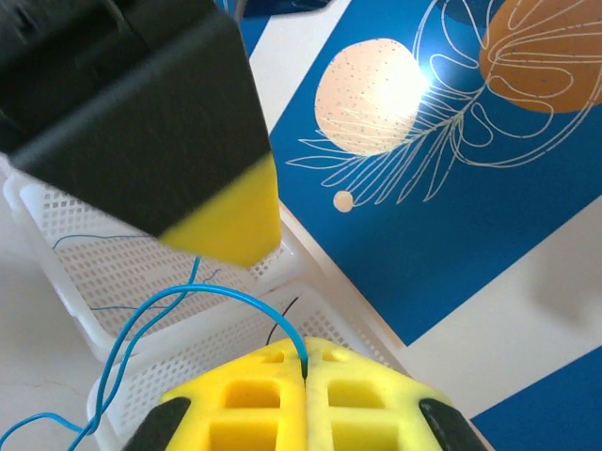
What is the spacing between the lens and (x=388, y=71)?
0.52 m

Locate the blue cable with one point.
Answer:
(227, 294)

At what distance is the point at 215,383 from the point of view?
0.228 feet

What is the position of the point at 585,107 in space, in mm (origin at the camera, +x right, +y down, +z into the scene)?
(312, -128, 398)

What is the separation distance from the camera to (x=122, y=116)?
0.08 metres

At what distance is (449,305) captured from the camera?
0.51 m

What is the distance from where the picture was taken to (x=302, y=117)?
2.021 ft

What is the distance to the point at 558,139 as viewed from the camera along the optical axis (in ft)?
1.36

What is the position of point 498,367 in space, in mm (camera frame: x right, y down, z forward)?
(262, 188, 483)

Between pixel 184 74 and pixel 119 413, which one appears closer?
pixel 184 74

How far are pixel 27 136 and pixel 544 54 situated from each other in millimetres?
505

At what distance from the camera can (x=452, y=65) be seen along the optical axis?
0.47 m

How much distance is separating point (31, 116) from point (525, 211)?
493 mm

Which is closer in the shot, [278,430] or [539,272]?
[278,430]

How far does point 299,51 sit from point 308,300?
1.318 ft

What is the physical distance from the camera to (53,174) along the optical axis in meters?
0.08

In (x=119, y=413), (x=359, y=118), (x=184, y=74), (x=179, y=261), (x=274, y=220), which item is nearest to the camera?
(x=184, y=74)
